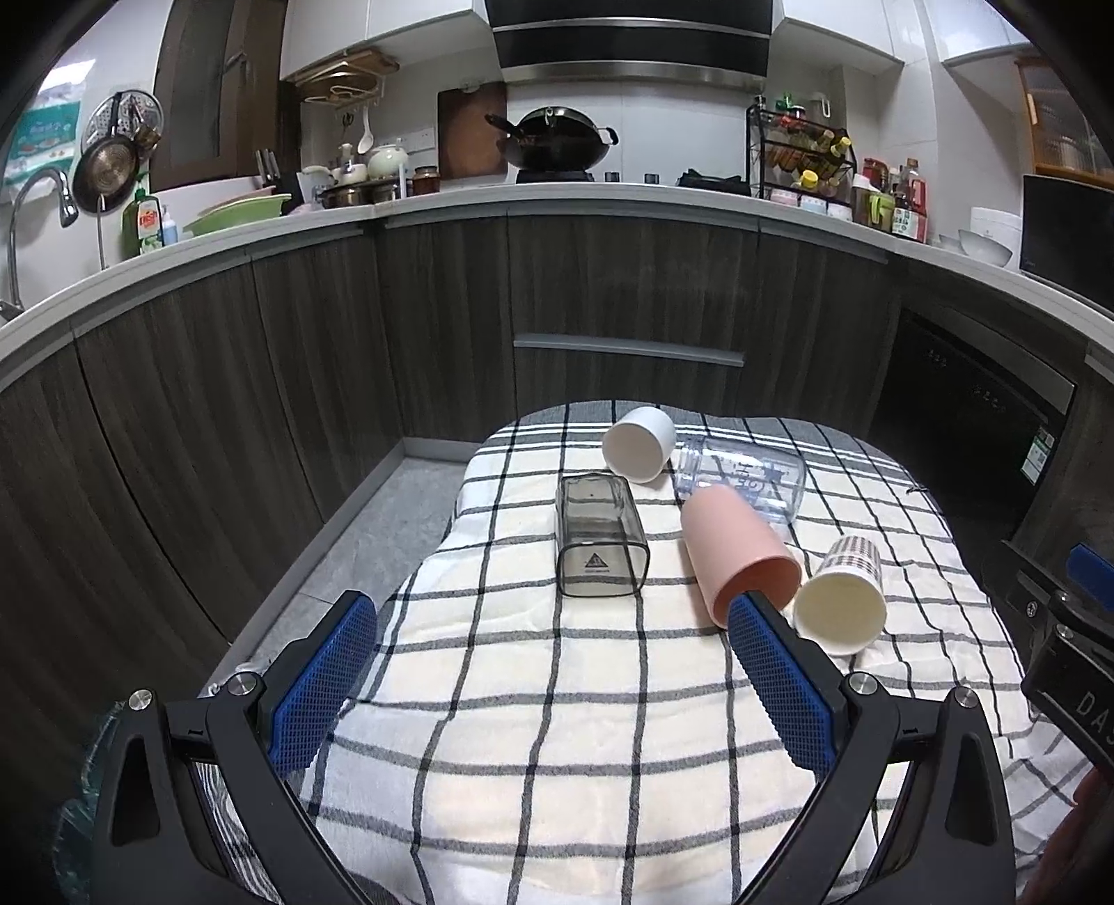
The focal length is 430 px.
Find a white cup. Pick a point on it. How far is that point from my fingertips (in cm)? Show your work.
Where the fingertips would meet: at (550, 584), depth ≈ 13.1 cm
White cup: at (640, 441), depth ≈ 42.0 cm
Forward = object depth - fingertip depth = 42.0 - 13.1 = 28.9 cm
Right of the fingertips ≈ 8.8 cm
Down from the fingertips ≈ -6.6 cm
Total distance = √(forward² + right² + down²) = √(28.9² + 8.8² + (-6.6)²) = 30.9 cm
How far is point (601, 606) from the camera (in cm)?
31.2
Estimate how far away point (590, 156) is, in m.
0.98
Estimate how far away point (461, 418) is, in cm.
124.5
